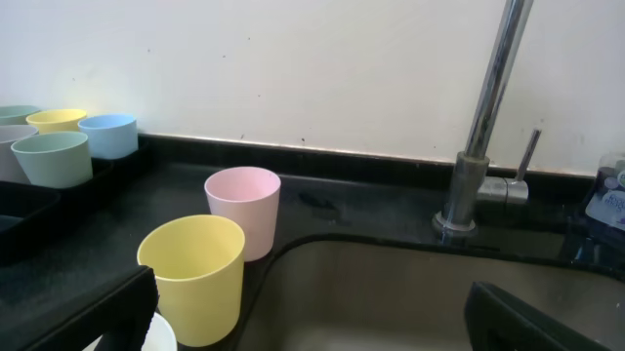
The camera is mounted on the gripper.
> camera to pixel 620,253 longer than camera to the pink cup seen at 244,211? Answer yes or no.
yes
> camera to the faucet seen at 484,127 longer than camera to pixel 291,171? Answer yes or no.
no
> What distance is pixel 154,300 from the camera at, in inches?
3.8 in
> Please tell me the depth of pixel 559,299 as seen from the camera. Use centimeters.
32.7 cm
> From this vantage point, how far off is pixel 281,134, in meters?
0.516 m
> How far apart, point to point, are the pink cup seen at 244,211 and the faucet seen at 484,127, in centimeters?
27.9 cm
